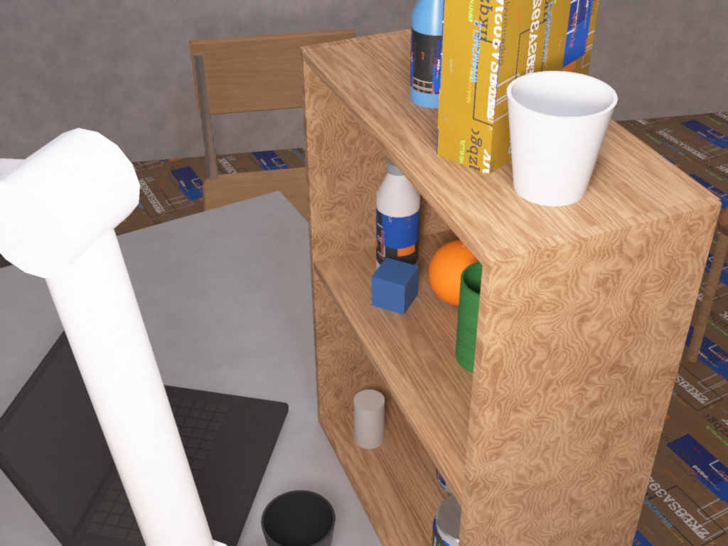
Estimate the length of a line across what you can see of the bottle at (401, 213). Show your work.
True span ≈ 5.2 cm
Opposite edges: (376, 213), (419, 213)
Span in pixels = 419 - 376 = 43 px
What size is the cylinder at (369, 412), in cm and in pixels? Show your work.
True span ≈ 8.7 cm
Opposite edges: (369, 389), (369, 448)
Span in pixels = 448 - 389 = 59 px
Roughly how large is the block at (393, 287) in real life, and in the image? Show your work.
True span ≈ 6.0 cm
Opposite edges: (388, 309), (400, 261)
Span in pixels = √((400 - 388)² + (309 - 261)²) = 49 px
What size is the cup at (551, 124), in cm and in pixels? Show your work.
True span ≈ 11.3 cm
Opposite edges: (527, 199), (569, 72)
Span in pixels = √((569 - 527)² + (199 - 72)²) = 134 px
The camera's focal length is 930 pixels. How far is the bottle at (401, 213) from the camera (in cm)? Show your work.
Depth = focal length × true span / span in pixels = 930 × 5.2 / 43 = 112.5 cm
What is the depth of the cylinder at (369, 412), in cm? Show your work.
Depth = focal length × true span / span in pixels = 930 × 8.7 / 59 = 137.1 cm
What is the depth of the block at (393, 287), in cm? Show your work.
Depth = focal length × true span / span in pixels = 930 × 6.0 / 49 = 113.9 cm
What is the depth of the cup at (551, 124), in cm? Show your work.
Depth = focal length × true span / span in pixels = 930 × 11.3 / 134 = 78.4 cm
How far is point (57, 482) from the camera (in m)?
1.204
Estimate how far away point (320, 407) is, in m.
1.367
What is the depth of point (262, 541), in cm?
122.4
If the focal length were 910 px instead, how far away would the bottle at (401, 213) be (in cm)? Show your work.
Depth = focal length × true span / span in pixels = 910 × 5.2 / 43 = 110.0 cm
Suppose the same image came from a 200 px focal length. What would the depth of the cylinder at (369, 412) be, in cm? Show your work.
Depth = focal length × true span / span in pixels = 200 × 8.7 / 59 = 29.5 cm
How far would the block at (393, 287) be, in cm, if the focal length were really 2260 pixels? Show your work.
Depth = focal length × true span / span in pixels = 2260 × 6.0 / 49 = 276.7 cm
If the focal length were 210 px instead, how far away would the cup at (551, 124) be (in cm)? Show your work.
Depth = focal length × true span / span in pixels = 210 × 11.3 / 134 = 17.7 cm
